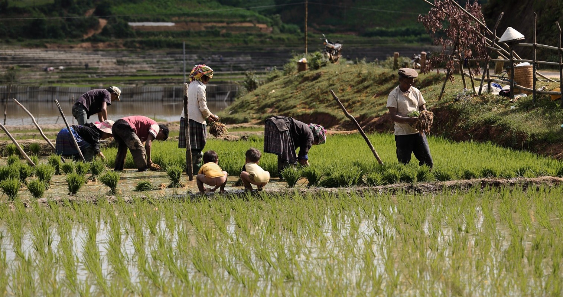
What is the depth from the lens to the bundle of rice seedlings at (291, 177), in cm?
1286.7
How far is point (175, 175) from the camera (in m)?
13.414
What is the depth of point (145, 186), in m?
13.078
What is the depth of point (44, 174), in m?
13.742
